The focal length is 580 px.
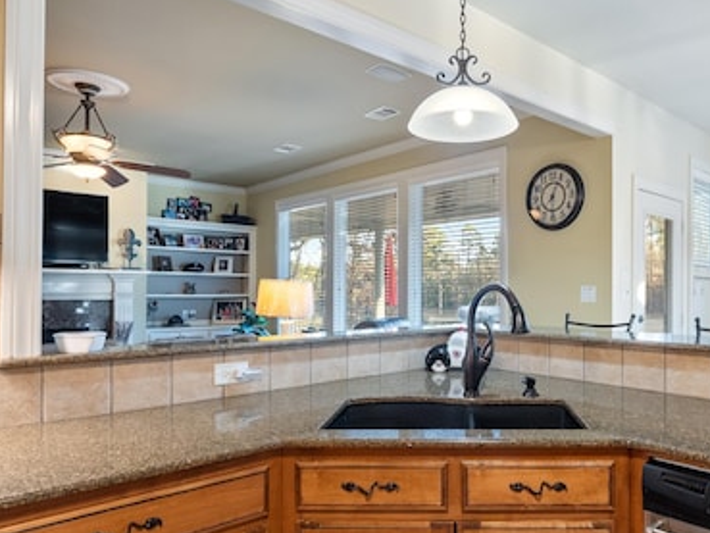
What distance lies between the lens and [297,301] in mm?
3059

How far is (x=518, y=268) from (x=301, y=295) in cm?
184

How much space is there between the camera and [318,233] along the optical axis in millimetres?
6595

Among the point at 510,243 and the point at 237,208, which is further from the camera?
the point at 237,208

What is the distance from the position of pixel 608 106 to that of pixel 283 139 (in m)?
2.85

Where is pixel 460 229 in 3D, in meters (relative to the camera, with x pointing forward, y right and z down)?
(4.74, 0.89, -0.30)

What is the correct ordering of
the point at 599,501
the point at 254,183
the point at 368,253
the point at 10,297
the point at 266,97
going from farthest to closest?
1. the point at 254,183
2. the point at 368,253
3. the point at 266,97
4. the point at 10,297
5. the point at 599,501

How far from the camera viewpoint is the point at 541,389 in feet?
6.47

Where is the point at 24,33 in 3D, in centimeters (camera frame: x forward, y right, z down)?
(168, -82, -59)

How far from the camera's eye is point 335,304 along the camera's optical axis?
6170 millimetres

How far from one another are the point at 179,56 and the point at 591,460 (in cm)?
315

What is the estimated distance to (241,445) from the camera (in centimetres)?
143

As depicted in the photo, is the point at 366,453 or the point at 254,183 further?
the point at 254,183

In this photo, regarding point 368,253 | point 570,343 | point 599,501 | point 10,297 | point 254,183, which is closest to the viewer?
point 599,501

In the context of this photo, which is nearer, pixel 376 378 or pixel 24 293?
pixel 24 293

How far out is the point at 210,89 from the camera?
4095mm

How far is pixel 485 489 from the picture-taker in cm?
141

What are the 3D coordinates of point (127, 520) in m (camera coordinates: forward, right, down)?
(1.27, -0.45, 0.52)

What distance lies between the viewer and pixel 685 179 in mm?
4352

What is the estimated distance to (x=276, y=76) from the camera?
3.77 m

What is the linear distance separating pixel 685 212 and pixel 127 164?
163 inches

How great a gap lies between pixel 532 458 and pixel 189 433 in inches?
34.1

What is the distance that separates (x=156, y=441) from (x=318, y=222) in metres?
5.21
